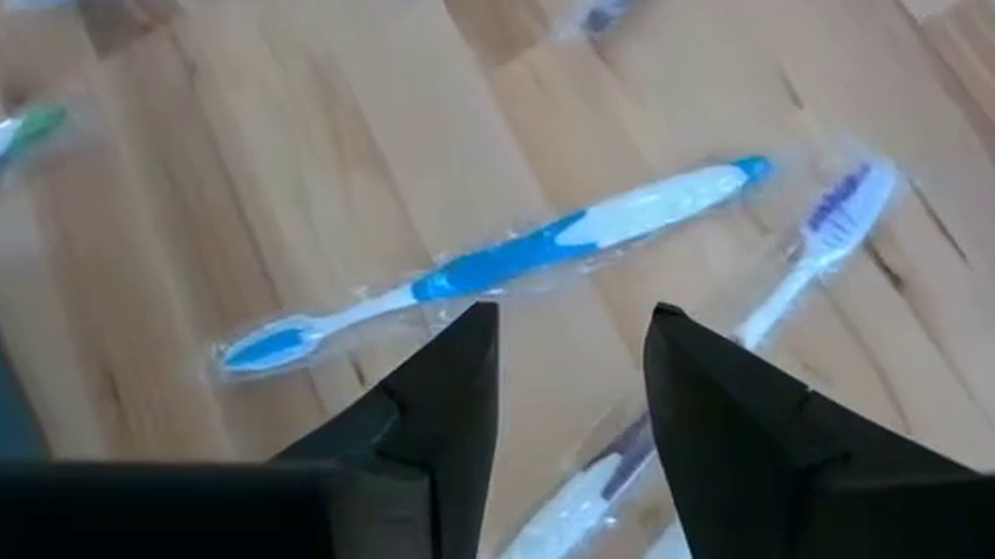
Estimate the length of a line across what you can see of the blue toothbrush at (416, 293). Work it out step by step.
True size ≈ 18.2 cm
Edge pixels: (222, 363), (769, 166)
Size in the image = √((769 - 222)² + (363 - 166)²) = 581 px
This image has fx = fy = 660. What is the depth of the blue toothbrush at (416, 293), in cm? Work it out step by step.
Depth = focal length × true size / size in the image = 660 × 18.2 / 581 = 20.7 cm
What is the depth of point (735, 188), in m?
0.20
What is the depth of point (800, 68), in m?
0.21
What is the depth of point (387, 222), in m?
0.23
